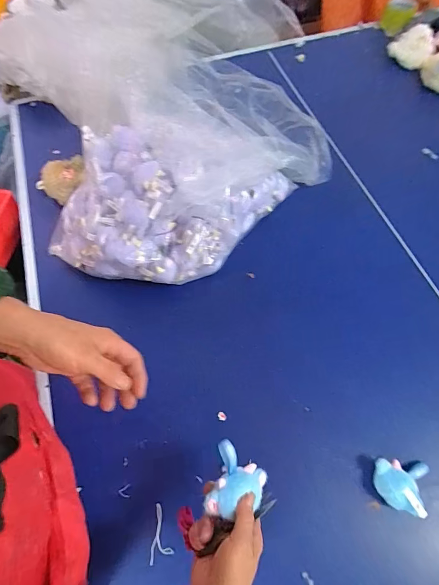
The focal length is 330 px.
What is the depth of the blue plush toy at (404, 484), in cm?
48.7
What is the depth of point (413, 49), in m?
0.824
